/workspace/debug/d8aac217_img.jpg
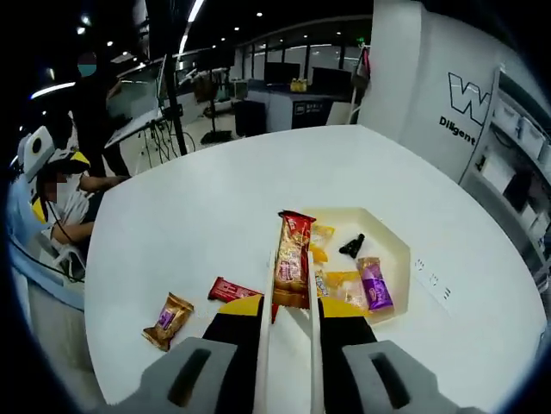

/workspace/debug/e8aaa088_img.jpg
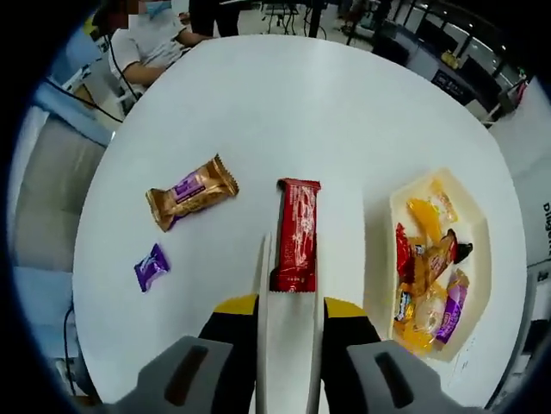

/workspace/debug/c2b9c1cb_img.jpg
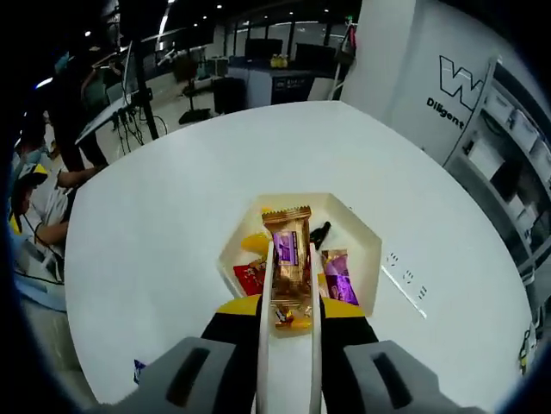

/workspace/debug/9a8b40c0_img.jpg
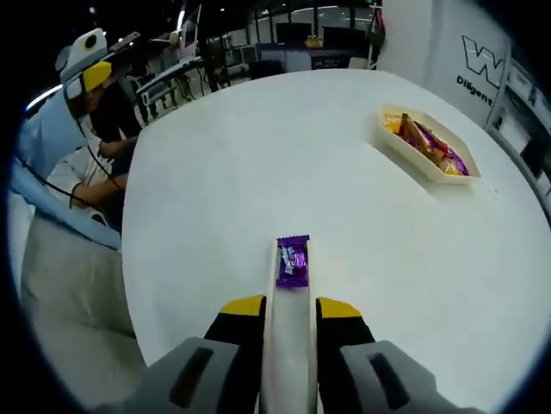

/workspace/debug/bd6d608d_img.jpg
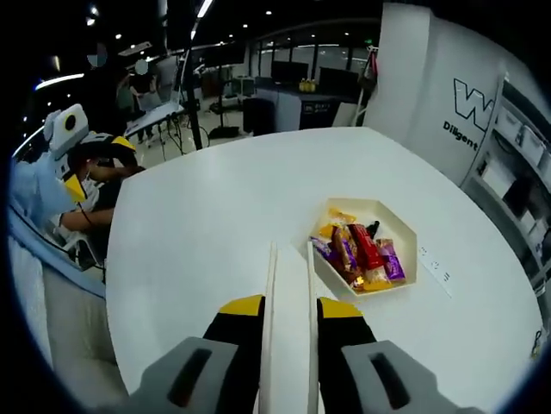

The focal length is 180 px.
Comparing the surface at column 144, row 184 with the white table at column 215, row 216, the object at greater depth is the surface at column 144, row 184.
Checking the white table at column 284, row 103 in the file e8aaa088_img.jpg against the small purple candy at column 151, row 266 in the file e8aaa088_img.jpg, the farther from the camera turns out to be the white table.
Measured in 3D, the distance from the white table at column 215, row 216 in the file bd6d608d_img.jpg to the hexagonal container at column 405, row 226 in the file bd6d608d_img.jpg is 377 millimeters.
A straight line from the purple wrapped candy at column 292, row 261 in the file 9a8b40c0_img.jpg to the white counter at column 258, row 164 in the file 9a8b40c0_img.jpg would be 139 millimeters long.
